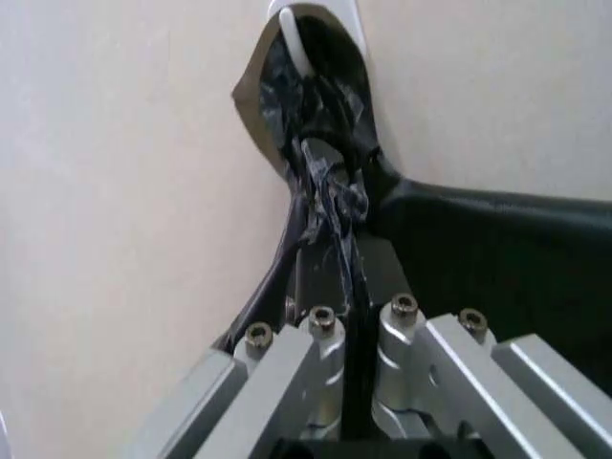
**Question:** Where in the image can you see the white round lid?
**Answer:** no white round lid in this image

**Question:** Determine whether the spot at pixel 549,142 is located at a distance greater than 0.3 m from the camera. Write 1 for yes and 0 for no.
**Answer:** 0

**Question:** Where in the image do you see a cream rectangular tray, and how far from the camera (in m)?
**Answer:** no cream rectangular tray visible

